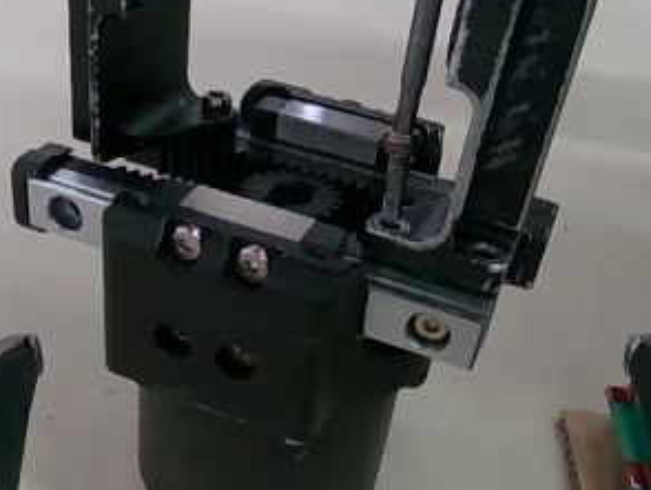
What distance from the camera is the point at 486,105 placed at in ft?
0.362

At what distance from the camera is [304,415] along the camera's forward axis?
126 mm

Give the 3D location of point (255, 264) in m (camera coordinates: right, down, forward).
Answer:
(-0.010, 0.003, 0.119)

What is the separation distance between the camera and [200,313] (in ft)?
0.402

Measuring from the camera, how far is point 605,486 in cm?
17.6

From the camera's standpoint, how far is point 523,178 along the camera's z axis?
118mm

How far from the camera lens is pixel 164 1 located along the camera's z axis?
0.447 feet

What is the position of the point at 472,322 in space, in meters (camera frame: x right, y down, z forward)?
(0.020, 0.011, 0.119)

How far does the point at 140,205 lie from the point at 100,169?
2.0cm

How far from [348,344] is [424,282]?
0.014 m

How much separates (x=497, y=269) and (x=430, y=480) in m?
0.071

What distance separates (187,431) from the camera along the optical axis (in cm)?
14.4

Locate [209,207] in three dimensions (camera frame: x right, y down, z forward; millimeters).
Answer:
(-17, -5, 125)

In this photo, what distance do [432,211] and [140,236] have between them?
43mm

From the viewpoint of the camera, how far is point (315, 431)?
0.429 feet

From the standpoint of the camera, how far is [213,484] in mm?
147
